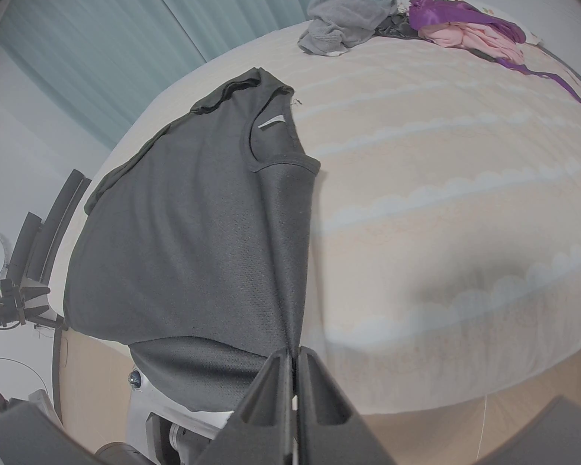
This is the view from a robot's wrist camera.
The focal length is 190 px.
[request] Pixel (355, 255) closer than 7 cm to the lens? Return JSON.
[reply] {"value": false}
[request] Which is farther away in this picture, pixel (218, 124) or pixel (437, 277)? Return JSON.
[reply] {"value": "pixel (218, 124)"}
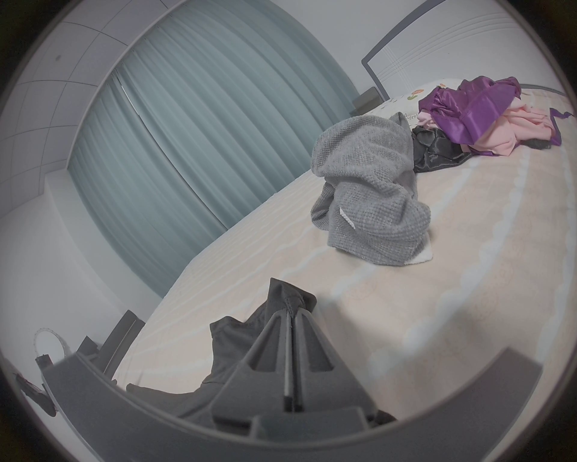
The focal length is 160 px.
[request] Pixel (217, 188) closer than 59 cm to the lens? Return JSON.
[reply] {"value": false}
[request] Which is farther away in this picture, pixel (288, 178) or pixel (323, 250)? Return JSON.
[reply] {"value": "pixel (288, 178)"}
